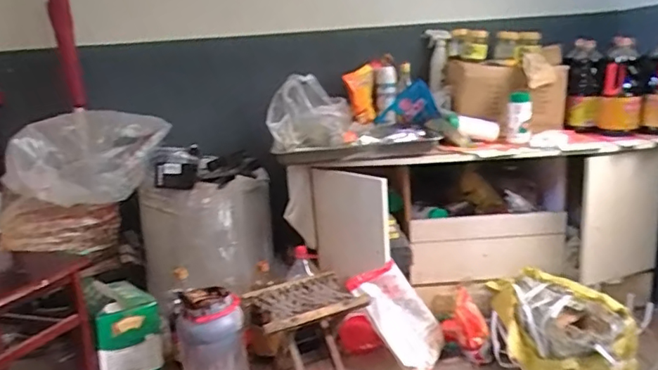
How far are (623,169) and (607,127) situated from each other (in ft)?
0.458

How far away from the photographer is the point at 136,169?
1.508 metres

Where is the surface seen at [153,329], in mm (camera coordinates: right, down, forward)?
(-476, 392, 1420)

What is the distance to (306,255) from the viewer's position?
1522mm

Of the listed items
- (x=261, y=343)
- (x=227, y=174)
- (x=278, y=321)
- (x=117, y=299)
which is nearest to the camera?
(x=278, y=321)

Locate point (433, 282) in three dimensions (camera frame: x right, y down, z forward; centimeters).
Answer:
(32.1, 29.9, 160.9)

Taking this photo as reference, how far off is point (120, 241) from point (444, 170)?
3.439 ft

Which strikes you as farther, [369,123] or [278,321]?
[369,123]

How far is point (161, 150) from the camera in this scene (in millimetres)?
1496

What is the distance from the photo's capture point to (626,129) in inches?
60.00

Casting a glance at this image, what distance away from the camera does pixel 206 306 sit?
51.98 inches

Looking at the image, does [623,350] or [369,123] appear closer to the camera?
[623,350]

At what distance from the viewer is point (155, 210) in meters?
1.613

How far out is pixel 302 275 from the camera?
145.1 centimetres

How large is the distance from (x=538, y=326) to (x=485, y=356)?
163mm

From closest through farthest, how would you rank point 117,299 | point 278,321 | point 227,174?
point 278,321 < point 117,299 < point 227,174

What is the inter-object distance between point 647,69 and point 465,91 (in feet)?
1.645

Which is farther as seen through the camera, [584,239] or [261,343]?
[261,343]

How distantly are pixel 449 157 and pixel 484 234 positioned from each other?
301mm

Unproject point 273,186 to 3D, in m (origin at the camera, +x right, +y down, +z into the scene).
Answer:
(-0.169, 0.005, 1.586)

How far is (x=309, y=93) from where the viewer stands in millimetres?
1504

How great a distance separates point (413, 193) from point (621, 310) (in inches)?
24.63

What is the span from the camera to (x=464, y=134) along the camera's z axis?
1543 mm
